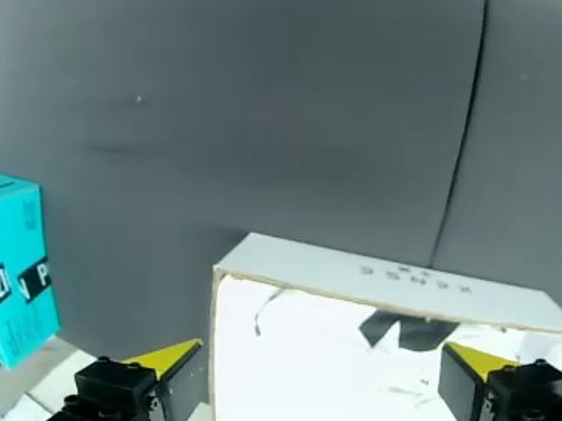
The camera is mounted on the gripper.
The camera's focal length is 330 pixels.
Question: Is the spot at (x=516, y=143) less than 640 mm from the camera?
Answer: yes

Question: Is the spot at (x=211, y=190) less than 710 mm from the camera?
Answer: yes

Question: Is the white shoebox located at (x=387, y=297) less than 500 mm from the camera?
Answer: yes

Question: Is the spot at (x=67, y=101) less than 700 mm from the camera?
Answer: yes

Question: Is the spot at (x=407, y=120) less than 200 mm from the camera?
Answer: no

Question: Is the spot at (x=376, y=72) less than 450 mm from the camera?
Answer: yes

